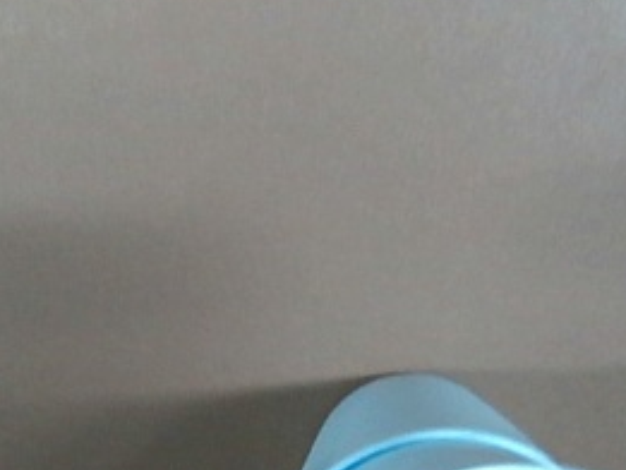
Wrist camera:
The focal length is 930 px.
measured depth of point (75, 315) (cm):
26.2
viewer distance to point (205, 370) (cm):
26.2
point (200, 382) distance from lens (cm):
26.3
